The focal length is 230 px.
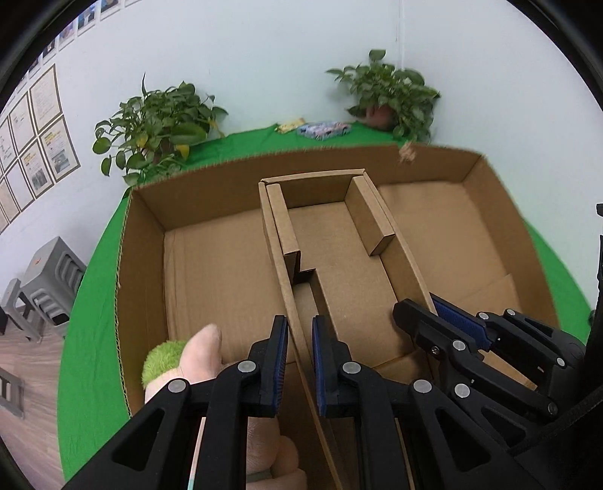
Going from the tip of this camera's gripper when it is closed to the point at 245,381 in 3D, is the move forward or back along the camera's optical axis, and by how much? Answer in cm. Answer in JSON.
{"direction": "back", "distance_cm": 6.0}

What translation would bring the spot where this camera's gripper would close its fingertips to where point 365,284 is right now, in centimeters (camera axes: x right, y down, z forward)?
(4.3, -1.8, 2.2)

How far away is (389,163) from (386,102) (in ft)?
2.060

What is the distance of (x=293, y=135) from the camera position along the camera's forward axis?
0.827m

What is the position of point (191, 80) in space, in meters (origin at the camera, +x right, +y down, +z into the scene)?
(-0.427, -0.699, 0.620)

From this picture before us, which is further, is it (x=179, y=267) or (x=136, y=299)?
(x=179, y=267)

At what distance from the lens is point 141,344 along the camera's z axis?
149 millimetres

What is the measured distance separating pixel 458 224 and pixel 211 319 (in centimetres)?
31.5

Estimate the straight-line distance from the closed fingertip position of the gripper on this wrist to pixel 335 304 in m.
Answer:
0.027

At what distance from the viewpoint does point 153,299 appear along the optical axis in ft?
0.622

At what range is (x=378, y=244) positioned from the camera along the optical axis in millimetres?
152

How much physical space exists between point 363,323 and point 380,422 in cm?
9.2

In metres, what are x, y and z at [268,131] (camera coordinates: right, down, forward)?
(-0.142, -0.549, 0.875)

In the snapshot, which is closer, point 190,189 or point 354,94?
point 190,189

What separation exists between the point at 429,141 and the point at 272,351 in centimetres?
101.9

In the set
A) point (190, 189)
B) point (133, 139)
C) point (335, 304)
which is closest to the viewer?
point (335, 304)

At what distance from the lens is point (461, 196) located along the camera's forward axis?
276 millimetres

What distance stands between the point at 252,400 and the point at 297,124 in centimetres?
104.3

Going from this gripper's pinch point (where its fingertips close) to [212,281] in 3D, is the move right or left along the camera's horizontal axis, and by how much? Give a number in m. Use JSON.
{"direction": "left", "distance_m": 0.089}

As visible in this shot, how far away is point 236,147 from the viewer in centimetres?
77.7

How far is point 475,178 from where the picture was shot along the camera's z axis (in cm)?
25.8

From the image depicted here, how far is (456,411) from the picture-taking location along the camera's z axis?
50 millimetres

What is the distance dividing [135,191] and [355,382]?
0.805 ft

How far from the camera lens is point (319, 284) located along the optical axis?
15.1cm

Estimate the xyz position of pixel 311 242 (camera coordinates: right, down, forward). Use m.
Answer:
(0.007, -0.012, 0.162)

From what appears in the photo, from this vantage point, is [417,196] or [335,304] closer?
[335,304]

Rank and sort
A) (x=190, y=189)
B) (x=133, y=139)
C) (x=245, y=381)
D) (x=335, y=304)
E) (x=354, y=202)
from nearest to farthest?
(x=245, y=381) → (x=335, y=304) → (x=354, y=202) → (x=190, y=189) → (x=133, y=139)
